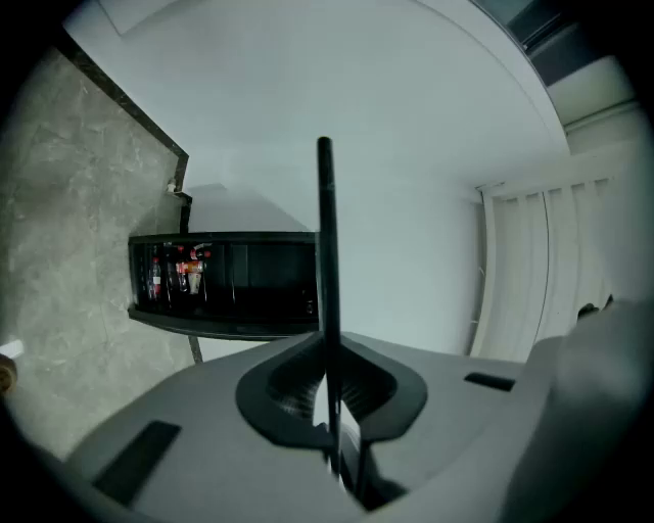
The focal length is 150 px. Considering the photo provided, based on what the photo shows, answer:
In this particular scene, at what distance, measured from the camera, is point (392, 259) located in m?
1.033

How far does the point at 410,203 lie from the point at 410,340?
1.079 meters

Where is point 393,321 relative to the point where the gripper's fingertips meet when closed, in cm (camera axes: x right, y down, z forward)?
(48.8, 40.4, 93.9)

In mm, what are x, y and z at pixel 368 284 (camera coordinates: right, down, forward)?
(278, 166, 1012)

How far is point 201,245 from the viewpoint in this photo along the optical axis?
23.09 inches

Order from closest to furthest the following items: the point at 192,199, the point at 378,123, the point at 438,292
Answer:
the point at 378,123 < the point at 192,199 < the point at 438,292

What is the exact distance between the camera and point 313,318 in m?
0.614

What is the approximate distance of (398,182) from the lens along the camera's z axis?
3.270ft

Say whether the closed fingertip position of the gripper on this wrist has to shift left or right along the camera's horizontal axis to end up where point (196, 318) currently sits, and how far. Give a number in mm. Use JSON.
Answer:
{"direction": "left", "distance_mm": 560}

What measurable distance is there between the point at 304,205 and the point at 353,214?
0.322 m

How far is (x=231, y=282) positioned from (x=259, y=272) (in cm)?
17.4

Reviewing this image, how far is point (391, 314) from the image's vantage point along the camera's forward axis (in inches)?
41.11

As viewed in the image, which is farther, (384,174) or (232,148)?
(384,174)

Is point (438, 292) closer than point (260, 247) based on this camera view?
No

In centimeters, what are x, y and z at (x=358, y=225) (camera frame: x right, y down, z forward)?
(20.3, -22.7, 98.4)

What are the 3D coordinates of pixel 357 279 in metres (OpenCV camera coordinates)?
(0.198, 0.129, 1.000)

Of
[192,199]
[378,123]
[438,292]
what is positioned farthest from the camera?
[438,292]

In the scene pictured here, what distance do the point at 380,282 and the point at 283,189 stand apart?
897mm

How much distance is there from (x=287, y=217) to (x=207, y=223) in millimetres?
550

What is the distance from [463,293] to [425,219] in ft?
2.778

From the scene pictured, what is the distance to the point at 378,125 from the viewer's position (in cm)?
63.0

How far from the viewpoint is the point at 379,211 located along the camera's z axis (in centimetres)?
99.9

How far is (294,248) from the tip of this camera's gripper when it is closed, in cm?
79.7

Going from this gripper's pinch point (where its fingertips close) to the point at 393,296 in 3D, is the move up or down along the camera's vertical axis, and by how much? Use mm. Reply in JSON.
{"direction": "down", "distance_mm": 213}

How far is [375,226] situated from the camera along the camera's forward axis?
3.287 ft

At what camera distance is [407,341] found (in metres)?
1.074
